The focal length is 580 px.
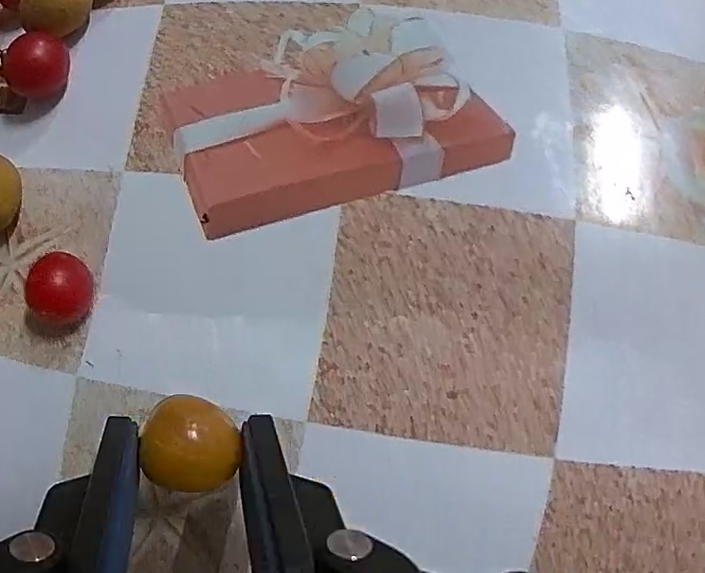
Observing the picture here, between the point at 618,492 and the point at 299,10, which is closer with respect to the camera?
the point at 618,492

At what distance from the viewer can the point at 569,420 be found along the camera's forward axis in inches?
5.73

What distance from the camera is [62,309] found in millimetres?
144

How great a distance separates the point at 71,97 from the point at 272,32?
0.231 ft

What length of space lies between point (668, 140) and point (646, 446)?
3.49 inches

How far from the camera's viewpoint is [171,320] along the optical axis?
15.4 cm

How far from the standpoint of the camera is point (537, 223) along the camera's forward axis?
0.156m

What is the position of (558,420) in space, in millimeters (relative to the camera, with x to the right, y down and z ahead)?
(56, 34, 145)

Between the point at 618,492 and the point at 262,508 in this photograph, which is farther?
the point at 618,492

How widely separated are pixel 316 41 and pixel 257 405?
0.360ft

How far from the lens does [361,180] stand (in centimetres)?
16.0

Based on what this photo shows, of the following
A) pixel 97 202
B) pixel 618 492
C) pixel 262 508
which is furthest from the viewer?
pixel 97 202

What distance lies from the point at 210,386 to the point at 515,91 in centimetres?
12.2

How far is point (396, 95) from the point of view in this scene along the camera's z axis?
6.48 inches

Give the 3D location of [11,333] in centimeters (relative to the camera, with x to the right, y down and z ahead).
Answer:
(-10.2, 1.5, 15.4)

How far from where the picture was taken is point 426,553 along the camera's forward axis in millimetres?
140

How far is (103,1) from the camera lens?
6.99 inches

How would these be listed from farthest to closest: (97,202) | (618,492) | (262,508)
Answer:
(97,202), (618,492), (262,508)

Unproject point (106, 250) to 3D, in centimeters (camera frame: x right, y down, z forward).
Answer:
(-7.1, -1.1, 15.9)

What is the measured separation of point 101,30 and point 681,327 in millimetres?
207

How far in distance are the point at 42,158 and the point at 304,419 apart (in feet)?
0.385

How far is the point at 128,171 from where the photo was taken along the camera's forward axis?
0.163 meters
